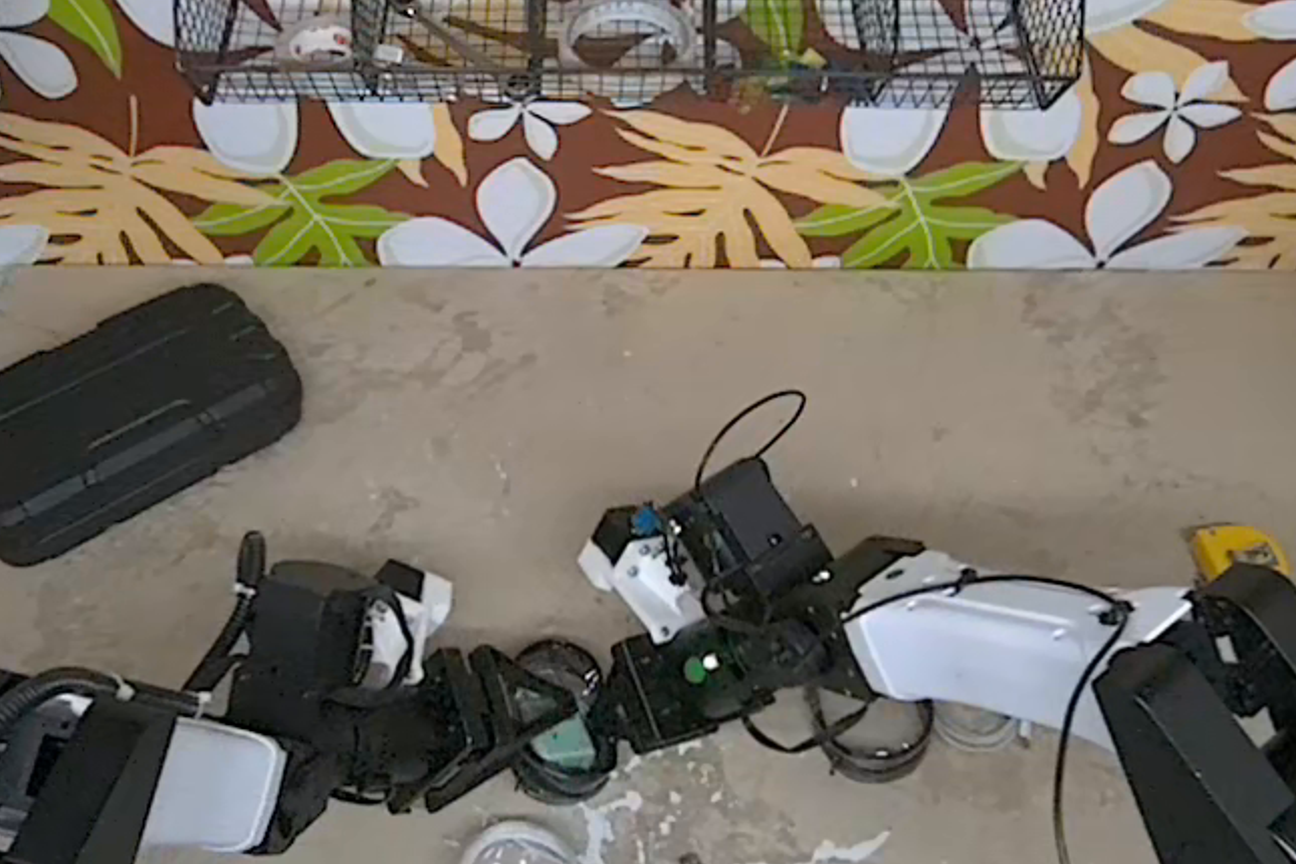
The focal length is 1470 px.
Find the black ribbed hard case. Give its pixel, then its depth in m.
(183, 382), 1.080 m
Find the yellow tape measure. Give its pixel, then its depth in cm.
(1222, 545), 104.9 cm
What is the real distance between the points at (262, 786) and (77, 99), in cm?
64.1
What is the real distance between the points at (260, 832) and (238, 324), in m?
0.509
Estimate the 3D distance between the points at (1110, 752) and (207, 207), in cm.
89.2
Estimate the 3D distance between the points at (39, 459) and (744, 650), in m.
0.546
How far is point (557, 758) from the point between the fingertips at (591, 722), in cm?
4.2
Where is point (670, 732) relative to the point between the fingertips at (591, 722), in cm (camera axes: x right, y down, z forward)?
4.6, -1.3, -9.7
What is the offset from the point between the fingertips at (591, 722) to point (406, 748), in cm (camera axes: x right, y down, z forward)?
-10.7, -0.7, -10.9
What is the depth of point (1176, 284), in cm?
124.9
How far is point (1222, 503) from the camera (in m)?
1.102
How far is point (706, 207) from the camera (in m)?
1.222
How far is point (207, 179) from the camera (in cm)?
119.4
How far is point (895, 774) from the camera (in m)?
0.944
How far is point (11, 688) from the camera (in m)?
0.548
